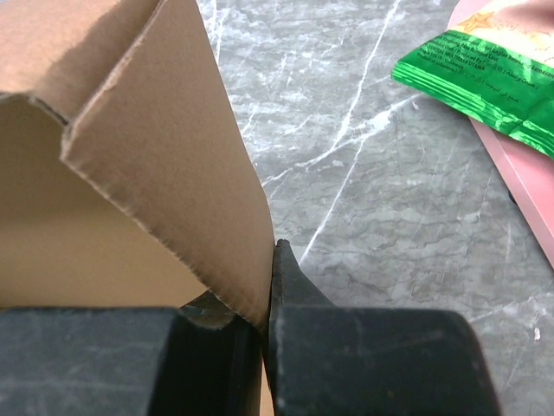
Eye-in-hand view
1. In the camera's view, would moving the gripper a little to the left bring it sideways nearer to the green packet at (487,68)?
No.
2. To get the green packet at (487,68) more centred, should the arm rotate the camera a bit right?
Yes.
